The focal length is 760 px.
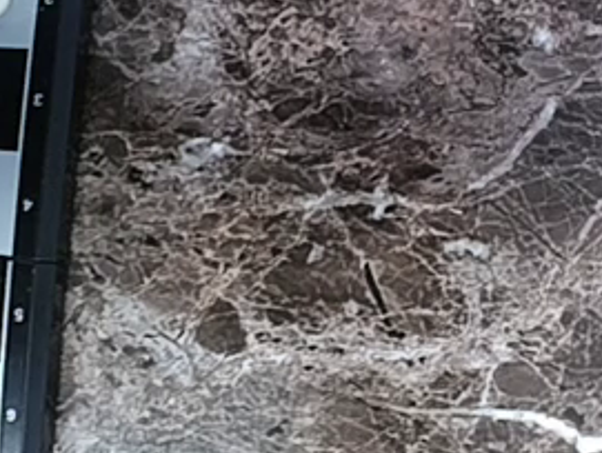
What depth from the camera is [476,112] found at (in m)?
0.24

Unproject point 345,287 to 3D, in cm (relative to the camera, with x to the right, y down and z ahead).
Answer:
(1.4, 1.9, 23.6)

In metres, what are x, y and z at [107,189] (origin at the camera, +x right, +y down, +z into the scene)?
(-0.060, -0.011, 0.232)

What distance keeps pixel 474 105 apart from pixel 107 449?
0.526ft

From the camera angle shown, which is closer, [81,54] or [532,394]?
[81,54]

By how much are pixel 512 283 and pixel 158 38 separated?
13.6 cm

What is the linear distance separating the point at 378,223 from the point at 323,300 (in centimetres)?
2.9

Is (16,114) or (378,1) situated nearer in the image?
(16,114)

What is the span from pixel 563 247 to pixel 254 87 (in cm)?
11.2

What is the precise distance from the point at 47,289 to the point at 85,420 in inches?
1.87

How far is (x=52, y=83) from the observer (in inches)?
8.43

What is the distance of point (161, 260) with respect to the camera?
0.23 metres

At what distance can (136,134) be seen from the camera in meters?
0.23

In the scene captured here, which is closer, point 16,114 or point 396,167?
point 16,114

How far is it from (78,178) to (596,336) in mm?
177

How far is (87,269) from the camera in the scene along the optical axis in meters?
0.23

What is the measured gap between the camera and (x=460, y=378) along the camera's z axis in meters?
0.24

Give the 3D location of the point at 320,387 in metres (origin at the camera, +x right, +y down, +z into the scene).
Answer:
(0.007, 0.050, 0.237)

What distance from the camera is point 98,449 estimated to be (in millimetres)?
233

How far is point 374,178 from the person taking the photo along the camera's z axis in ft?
0.78

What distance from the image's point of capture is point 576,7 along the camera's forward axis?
24.0cm
